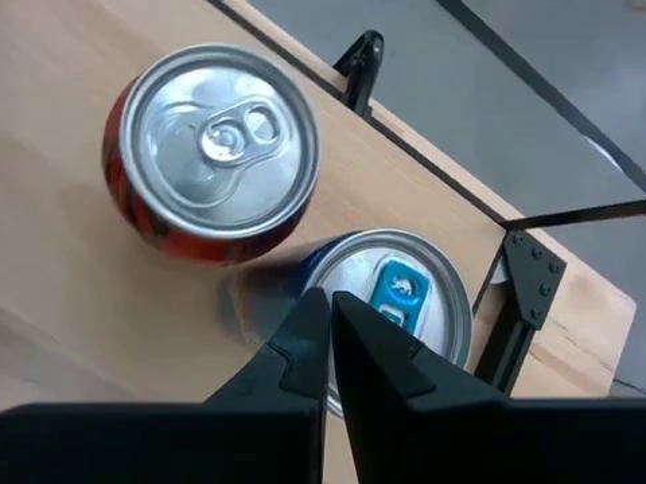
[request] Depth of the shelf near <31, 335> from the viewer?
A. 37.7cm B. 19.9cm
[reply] B
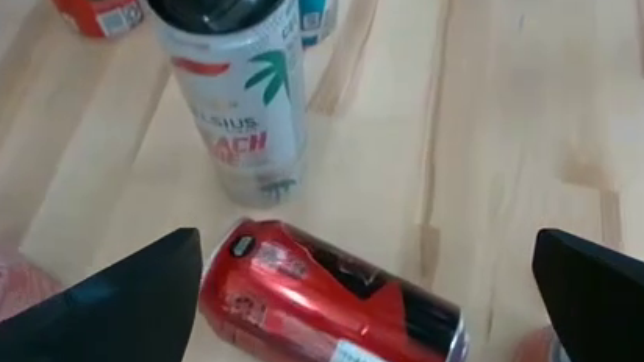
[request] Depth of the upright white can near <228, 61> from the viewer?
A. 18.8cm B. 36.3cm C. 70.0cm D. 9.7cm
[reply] A
